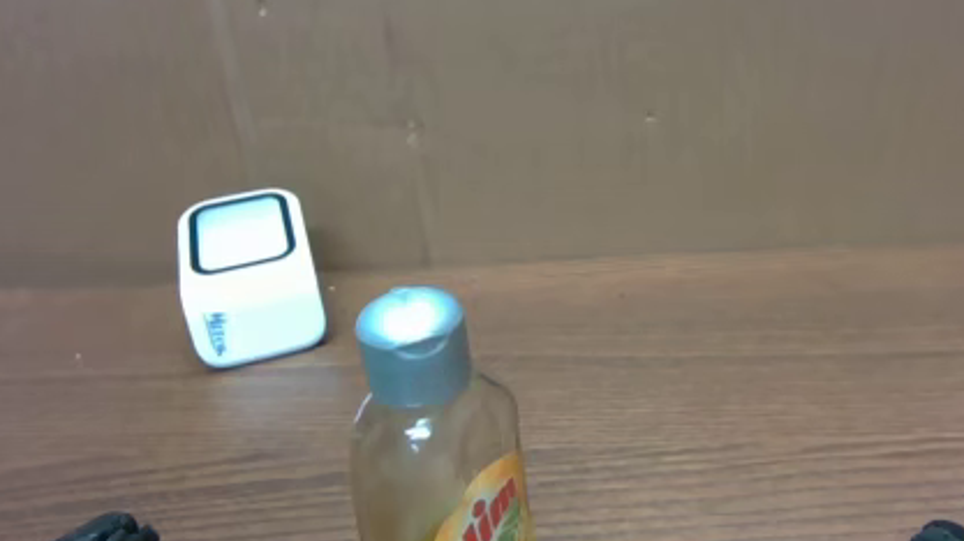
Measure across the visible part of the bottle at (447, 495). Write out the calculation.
True size ≈ 5.2 cm
Edge pixels: (355, 509), (525, 485)
Size in pixels = √((525 - 355)² + (509 - 485)²) = 172 px
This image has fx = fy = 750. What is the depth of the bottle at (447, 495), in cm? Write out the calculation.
Distance = focal length × true size / size in pixels = 750 × 5.2 / 172 = 22.7 cm
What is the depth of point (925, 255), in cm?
58.6
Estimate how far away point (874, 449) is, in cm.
38.4
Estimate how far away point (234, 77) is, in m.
0.607
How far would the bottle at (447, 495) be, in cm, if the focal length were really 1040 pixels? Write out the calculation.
Distance = focal length × true size / size in pixels = 1040 × 5.2 / 172 = 31.4 cm
